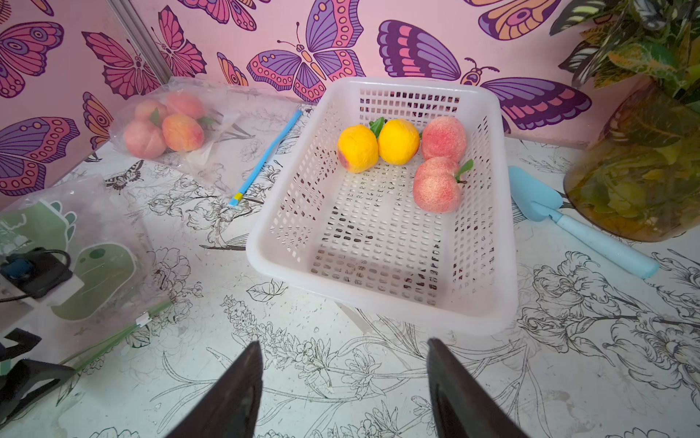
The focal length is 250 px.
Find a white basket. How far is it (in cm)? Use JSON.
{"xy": [343, 236], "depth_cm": 37.5}
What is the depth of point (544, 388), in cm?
26.0
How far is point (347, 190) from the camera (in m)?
0.425
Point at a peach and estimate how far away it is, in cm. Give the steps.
Position in the image: (443, 133)
Edges: (421, 136), (466, 140)
Span in pixels = √((466 - 421)² + (140 - 136)²) = 45 px
Actual span ≈ 6.7 cm
Depth = focal length × actual span / span in pixels = 250 × 6.7 / 45 = 37.2 cm
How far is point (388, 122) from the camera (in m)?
0.399
